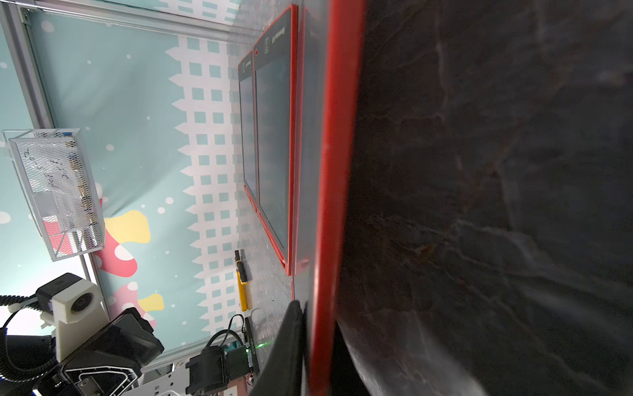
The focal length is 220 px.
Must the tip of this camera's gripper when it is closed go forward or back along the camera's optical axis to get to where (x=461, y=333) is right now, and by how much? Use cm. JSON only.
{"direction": "back", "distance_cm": 2.5}

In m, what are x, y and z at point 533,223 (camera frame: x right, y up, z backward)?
(0.052, -0.007, -0.052)

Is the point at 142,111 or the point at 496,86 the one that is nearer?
the point at 496,86

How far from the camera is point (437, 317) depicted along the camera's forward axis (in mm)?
78

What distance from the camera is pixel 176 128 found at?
0.639 metres

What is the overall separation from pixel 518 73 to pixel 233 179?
0.763 m

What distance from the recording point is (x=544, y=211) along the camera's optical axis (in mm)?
50

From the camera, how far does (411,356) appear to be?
0.296ft

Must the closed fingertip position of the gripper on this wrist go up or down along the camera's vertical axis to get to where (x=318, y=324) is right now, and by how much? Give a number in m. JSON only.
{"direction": "up", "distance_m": 0.018}

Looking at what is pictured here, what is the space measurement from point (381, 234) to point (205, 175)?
715mm

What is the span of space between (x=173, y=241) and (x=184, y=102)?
1.349 feet

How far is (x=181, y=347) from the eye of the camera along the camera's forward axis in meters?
0.860

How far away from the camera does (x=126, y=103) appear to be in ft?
1.893

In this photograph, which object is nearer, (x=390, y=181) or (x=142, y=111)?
(x=390, y=181)

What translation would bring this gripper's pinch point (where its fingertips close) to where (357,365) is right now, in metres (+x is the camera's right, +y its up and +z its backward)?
(0.026, -0.044, -0.034)

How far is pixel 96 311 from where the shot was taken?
26.8 cm

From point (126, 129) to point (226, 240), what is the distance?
0.423m

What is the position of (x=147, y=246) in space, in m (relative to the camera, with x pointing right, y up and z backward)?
(-0.521, -0.160, -0.701)

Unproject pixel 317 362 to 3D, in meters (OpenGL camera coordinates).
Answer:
(0.002, -0.044, -0.061)

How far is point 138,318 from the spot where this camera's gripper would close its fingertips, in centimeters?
33.7

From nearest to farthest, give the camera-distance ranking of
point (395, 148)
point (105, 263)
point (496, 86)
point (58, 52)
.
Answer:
point (496, 86) < point (395, 148) < point (58, 52) < point (105, 263)

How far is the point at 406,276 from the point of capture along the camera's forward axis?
0.289 feet

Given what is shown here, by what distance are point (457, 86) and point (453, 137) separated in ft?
0.044

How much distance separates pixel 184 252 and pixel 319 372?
831 millimetres

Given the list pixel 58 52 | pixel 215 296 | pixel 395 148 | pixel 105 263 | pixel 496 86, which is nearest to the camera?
pixel 496 86

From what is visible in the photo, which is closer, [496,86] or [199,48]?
[496,86]

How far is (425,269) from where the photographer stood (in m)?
0.080
